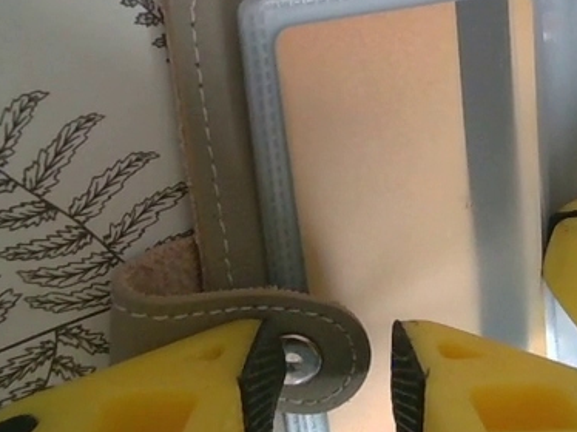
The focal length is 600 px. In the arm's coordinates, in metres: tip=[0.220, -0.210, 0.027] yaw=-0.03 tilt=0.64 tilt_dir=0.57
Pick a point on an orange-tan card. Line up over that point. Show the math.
Orange-tan card: at (364, 219)
Where the gripper would land: (334, 347)
Offset right in the image: about 0.009 m
Offset up in the image: about 0.018 m
Image right, in the arm's axes = (cos(yaw), sin(yaw)) = (cos(-0.03), sin(-0.03)) = (1.000, -0.030)
Image up, in the arm's axes = (-sin(yaw), cos(yaw)) = (0.030, 1.000)
Move = offset right * image right + offset up * image up = 0.009 * (1.000, -0.030) + 0.018 * (0.030, 1.000) = (0.010, 0.018) m
New position = tip + move = (0.220, -0.210) + (0.010, 0.018) = (0.230, -0.192) m
Distance to move = sqrt(0.010^2 + 0.018^2) = 0.021 m
Already lined up (within 0.02 m)? 0.021 >= 0.02, so no
